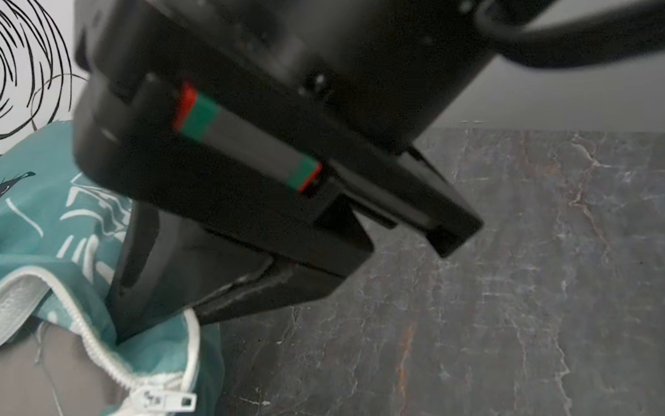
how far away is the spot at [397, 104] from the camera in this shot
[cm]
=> 8.6 cm.
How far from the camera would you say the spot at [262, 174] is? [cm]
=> 7.4 cm.
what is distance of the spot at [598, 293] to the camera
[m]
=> 0.314 m.
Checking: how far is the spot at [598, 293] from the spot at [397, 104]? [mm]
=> 282 mm.
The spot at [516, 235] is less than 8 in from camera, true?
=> Nope.
